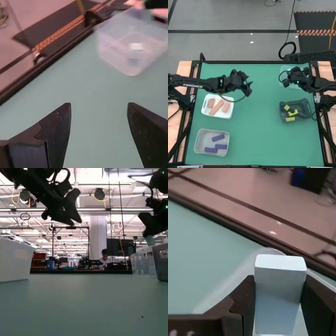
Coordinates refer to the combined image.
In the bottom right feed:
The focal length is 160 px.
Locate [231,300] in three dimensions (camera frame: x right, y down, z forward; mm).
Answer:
(-9, 21, 69)

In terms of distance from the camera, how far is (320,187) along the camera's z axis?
2.070 metres

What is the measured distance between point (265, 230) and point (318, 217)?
0.717 meters

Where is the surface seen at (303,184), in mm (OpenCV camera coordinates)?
(686, -897, 2134)

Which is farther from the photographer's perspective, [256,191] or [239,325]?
[256,191]

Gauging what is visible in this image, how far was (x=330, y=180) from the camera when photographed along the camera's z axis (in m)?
2.198

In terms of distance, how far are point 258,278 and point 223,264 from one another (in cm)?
20.7

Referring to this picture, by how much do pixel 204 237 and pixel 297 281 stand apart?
26.9 cm

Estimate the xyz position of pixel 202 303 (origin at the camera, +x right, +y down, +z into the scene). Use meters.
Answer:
(-0.074, 0.077, 0.245)

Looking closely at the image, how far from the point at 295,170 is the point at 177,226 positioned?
210.0 centimetres

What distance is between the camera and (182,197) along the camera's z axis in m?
0.375

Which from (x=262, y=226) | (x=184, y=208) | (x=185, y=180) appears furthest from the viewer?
(x=185, y=180)

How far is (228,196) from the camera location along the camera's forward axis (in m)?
1.802

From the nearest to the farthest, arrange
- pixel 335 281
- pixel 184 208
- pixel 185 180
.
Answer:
pixel 335 281, pixel 184 208, pixel 185 180

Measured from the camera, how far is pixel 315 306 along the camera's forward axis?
0.075 metres

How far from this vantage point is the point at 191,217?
0.360 metres

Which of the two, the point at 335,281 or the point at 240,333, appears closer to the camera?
the point at 240,333

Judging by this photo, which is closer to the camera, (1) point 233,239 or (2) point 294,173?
(1) point 233,239

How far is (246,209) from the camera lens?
1.700 meters

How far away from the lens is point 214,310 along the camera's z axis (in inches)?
2.39

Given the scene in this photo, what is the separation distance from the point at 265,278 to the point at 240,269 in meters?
0.200

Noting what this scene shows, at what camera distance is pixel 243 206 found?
68.92 inches

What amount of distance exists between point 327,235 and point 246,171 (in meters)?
1.401
